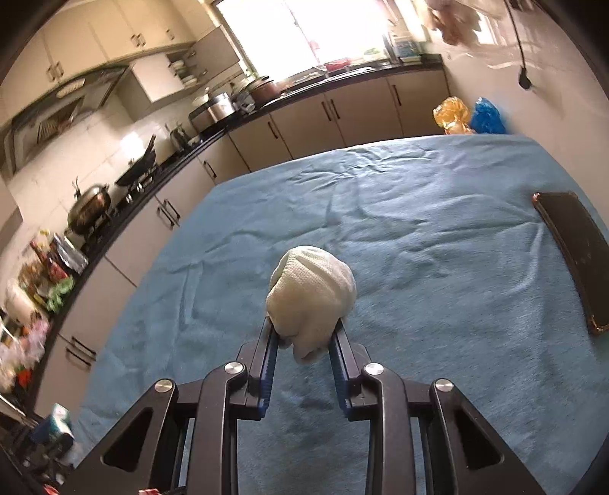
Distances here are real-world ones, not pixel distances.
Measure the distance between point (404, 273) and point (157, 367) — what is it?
26.6 cm

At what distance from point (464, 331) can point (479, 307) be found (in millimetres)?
22

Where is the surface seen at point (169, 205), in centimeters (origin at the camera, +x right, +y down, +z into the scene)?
(-65.1, -28.7, 101.4)

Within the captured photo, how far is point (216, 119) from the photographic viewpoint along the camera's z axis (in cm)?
128.5

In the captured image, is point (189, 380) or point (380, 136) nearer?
point (189, 380)

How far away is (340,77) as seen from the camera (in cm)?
101.9

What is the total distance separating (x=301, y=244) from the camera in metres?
0.245

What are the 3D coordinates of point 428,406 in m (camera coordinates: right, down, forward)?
(0.045, 0.050, 0.061)

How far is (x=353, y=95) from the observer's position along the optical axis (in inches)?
39.72

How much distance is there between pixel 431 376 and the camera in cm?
11.3

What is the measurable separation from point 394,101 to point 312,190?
3.667 feet

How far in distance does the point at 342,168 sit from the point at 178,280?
29.4 centimetres

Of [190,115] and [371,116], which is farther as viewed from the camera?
[190,115]

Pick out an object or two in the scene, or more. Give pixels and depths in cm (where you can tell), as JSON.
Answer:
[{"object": "crumpled white wad", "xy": [312, 293], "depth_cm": 10.2}, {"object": "dark phone", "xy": [575, 259]}]

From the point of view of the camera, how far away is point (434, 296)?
14.7 centimetres

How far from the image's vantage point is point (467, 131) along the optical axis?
17.40 inches

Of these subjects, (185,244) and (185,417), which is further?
(185,244)

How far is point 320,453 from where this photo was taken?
0.107 metres
